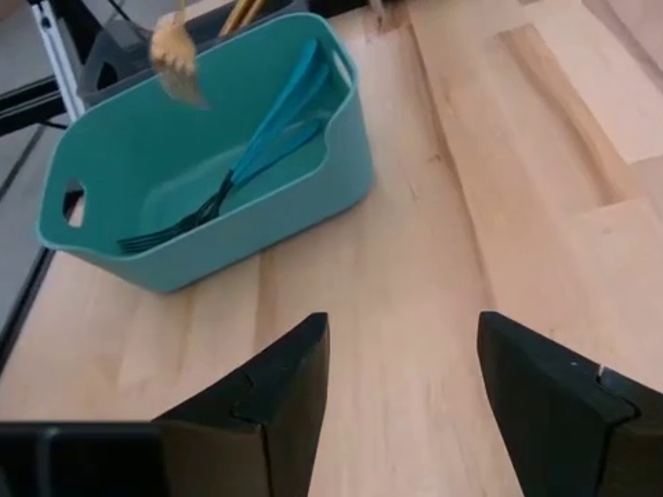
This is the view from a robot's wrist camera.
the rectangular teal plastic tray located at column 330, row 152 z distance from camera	25.0 cm
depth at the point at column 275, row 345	8.4 cm
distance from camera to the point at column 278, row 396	6.4 cm
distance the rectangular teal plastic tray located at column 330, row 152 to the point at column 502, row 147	11.9 cm
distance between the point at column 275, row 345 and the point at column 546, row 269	18.8 cm
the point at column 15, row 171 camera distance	255.1 cm
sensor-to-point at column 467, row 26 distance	38.2 cm
